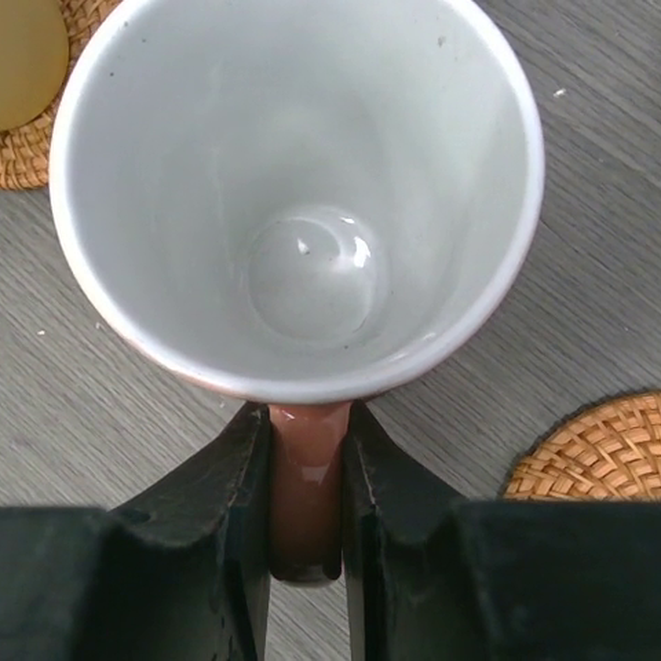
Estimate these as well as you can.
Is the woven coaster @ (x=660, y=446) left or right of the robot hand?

Right, I think.

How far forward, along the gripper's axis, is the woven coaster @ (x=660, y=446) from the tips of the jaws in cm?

Still 1.2 cm.

